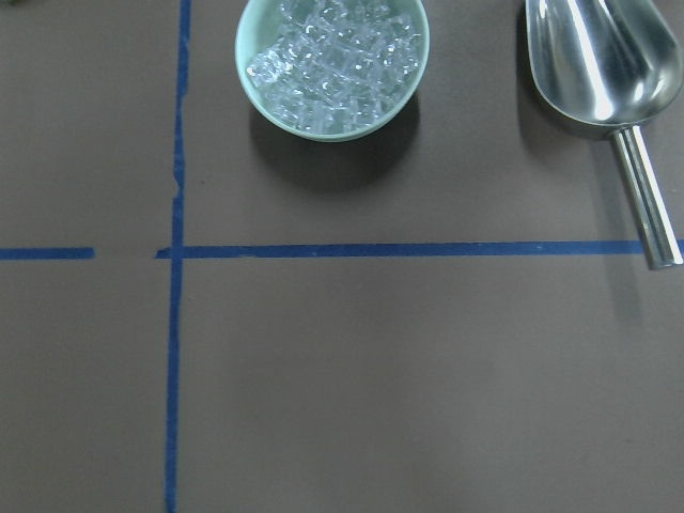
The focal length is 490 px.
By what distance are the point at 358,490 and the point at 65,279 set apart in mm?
292

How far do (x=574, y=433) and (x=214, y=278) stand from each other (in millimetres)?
295

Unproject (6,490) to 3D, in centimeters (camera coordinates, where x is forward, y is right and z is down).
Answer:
(40.3, -27.6, 19.3)

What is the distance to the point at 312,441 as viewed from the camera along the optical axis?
14.86 inches

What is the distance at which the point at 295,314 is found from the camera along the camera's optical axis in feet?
1.27

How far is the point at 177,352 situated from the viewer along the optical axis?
395mm

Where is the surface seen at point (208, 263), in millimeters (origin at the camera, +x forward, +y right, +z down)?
(399, -108, 7)

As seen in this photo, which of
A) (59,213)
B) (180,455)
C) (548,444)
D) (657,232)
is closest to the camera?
(657,232)

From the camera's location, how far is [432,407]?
36.9 centimetres

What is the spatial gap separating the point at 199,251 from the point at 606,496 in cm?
35.4

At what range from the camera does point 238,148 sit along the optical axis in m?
0.40

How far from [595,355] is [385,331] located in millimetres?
153

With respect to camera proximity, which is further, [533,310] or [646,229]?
[533,310]

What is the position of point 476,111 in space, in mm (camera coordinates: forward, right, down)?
(384, 103, -111)

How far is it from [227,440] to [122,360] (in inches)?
4.24

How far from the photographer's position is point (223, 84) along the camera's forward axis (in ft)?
1.34

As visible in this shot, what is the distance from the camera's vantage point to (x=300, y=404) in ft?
1.25

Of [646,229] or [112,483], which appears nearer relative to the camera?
[646,229]

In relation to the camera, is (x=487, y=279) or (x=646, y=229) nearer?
(x=646, y=229)

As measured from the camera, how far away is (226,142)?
405 mm

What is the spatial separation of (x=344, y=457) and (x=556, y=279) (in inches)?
8.16

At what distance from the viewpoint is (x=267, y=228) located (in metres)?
0.40

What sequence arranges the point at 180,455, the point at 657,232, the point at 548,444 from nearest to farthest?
the point at 657,232 < the point at 548,444 < the point at 180,455
